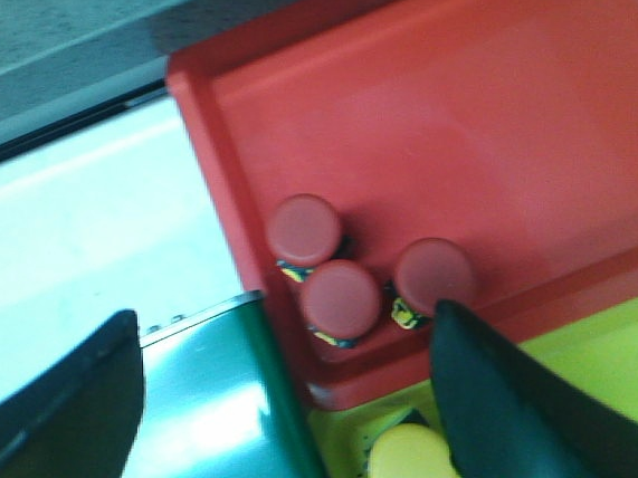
In camera terms, the target is the red tray near x=468, y=112: what left/right, up/down and forward/back move should the yellow button near x=409, y=450 make to get there?
A) left by 6.6 centimetres, down by 16.4 centimetres, forward by 11.9 centimetres
B) right by 6.6 centimetres, up by 16.4 centimetres, forward by 11.9 centimetres
C) right by 6.6 centimetres, down by 16.4 centimetres, forward by 11.9 centimetres
D) left by 6.6 centimetres, up by 16.4 centimetres, forward by 11.9 centimetres
-> B)
From the camera's view, compared with the red button near x=339, y=294, is the red tray near x=468, y=112 right or left?
A) left
B) right
-> B)
From the red button near x=339, y=294, is the red tray near x=468, y=112 down or up in the frame?
A) down
B) up
-> B)
If the fingers spread to 7 centimetres, is the red button near x=339, y=294 narrow enough for them?
A) No
B) Yes
-> B)
